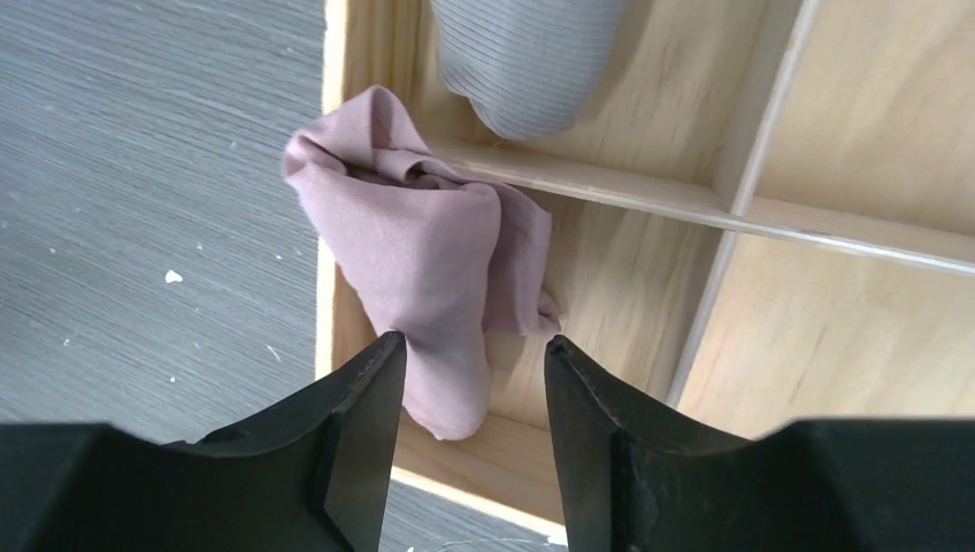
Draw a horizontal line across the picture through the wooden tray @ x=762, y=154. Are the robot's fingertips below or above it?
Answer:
Below.
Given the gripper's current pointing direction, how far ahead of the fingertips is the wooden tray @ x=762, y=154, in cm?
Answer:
1.1 centimeters.
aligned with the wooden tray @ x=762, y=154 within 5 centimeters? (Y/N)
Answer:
N.
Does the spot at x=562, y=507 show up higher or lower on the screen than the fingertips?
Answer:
Lower.
